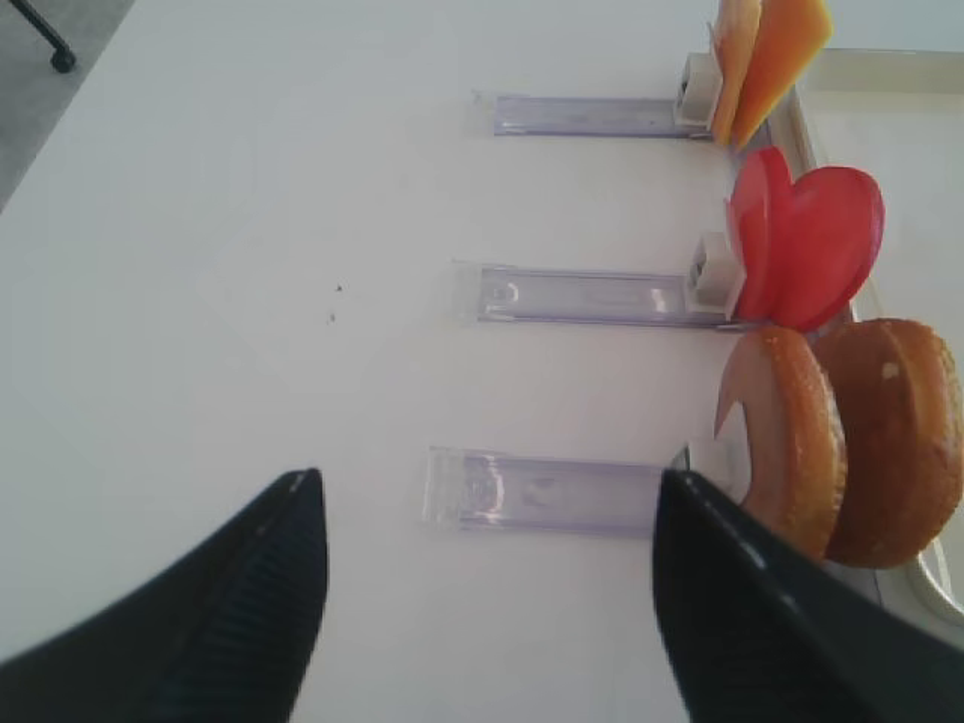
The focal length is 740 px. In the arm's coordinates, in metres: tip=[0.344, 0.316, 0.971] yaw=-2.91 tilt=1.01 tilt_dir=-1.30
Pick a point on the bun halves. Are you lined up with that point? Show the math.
Bun halves: pixel (784, 439)
Spot straight below the gripper: (516, 713)
Gap right in the picture ≈ 0.092 m
Gap up in the picture ≈ 0.065 m
Picture right, in the arm's axes = (cos(yaw), sin(yaw)) = (cos(-2.91), sin(-2.91)) = (-0.973, -0.230)
Picture up, in the arm's axes = (-sin(yaw), cos(yaw)) = (0.230, -0.973)
Move = gap right × picture right + gap up × picture up = 0.092 × (-0.973, -0.230) + 0.065 × (0.230, -0.973) = (-0.075, -0.084) m
Target = tip + move = (0.344, 0.316) + (-0.075, -0.084) = (0.269, 0.232) m
Length of the move = √((-0.075)² + (-0.084)²) = 0.113 m
Lined up (within 0.02 m)? 0.113 ≥ 0.02, so no
